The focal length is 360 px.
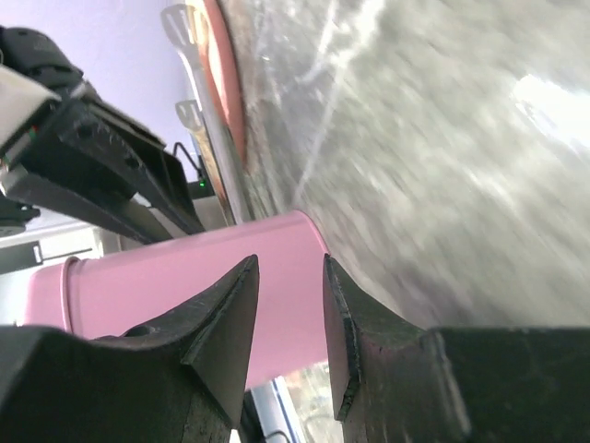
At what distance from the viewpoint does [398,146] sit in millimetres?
128

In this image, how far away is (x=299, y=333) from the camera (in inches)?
7.95

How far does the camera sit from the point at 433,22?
3.96 inches

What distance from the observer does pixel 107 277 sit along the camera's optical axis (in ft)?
0.627

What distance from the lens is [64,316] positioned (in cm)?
17.9

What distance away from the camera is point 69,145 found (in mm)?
224

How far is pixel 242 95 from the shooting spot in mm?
332

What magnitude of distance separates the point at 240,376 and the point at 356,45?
0.126 m

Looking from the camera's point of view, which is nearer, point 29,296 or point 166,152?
point 29,296

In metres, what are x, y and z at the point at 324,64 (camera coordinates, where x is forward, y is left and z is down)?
(0.168, -0.010, -0.072)

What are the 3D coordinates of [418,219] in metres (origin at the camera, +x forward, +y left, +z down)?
(0.127, -0.041, 0.000)

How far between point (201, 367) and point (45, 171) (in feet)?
0.711

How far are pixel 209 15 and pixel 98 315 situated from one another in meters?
0.268

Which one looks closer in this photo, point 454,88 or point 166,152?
point 454,88

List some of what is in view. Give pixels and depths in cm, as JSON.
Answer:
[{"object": "pink wall", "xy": [185, 287], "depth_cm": 19.1}]

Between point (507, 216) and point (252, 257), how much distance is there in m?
0.093

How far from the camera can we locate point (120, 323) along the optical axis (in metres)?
0.180

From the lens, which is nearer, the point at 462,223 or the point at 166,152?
the point at 462,223
